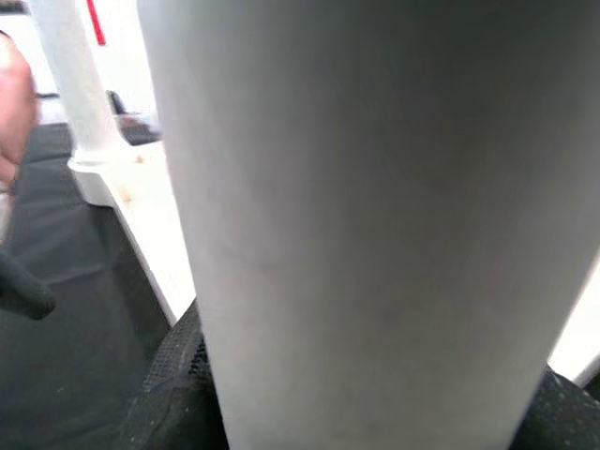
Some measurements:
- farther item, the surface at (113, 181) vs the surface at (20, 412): the surface at (113, 181)
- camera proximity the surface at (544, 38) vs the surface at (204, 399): the surface at (544, 38)
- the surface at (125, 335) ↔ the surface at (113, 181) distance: 16 cm
